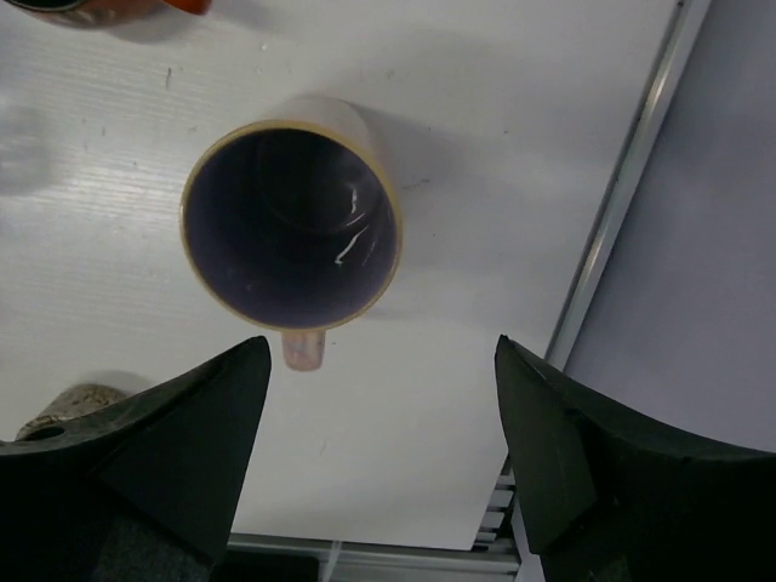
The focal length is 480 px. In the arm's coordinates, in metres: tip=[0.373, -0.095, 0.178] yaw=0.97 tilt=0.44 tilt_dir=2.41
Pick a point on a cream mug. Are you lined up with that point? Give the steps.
Cream mug: pixel (292, 215)
Going straight down, the gripper lands at: (378, 280)
Gap right in the picture ≈ -0.051 m
Gap up in the picture ≈ -0.002 m
Picture right, in the arm's axes = (cos(yaw), sin(yaw)) = (cos(0.97), sin(0.97)) = (0.565, 0.825)
Picture up, in the arm's axes = (-sin(yaw), cos(yaw)) = (-0.825, 0.565)
Move = gap right × picture right + gap up × picture up = -0.051 × (0.565, 0.825) + (-0.002) × (-0.825, 0.565) = (-0.027, -0.043) m
Target = tip + move = (0.373, -0.095) + (-0.027, -0.043) = (0.346, -0.138) m
Distance to move = √((-0.027)² + (-0.043)²) = 0.051 m
Lined up (within 0.02 m)? 0.051 ≥ 0.02, so no
